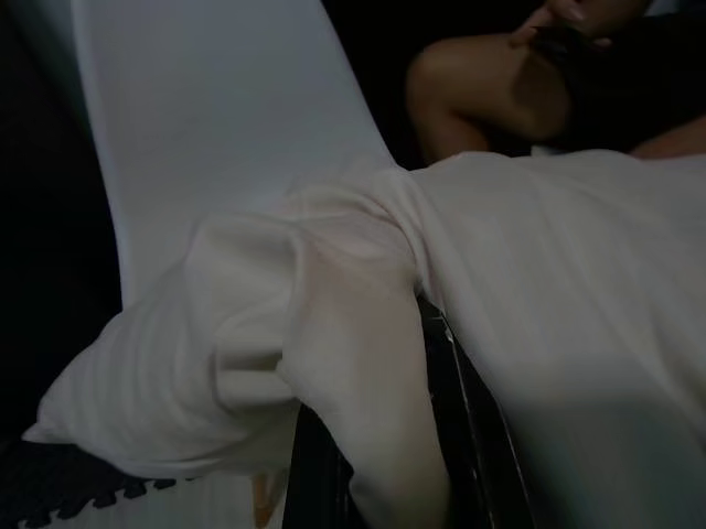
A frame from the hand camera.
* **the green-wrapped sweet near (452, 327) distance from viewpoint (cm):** Not found
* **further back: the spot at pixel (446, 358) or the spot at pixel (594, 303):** spot at pixel (594, 303)
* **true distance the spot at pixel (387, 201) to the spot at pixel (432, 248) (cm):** 2
